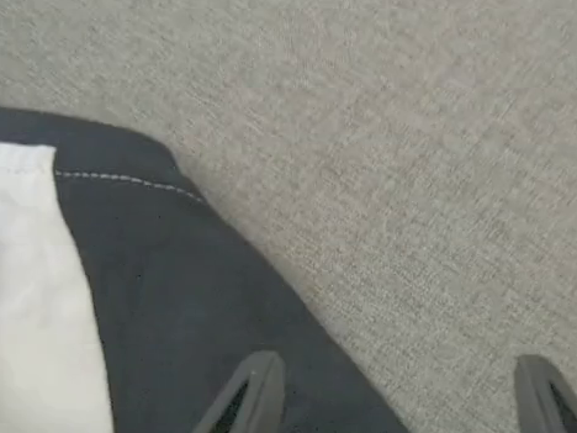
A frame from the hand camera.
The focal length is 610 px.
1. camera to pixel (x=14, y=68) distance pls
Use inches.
~8.6 in.
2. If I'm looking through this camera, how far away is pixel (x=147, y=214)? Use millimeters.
~173 mm.
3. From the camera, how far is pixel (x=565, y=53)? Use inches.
~7.9 in.
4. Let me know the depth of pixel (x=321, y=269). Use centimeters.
~17.4 cm.
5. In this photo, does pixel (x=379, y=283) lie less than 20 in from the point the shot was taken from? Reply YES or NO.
YES.
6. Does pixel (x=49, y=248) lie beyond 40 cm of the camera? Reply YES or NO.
NO.
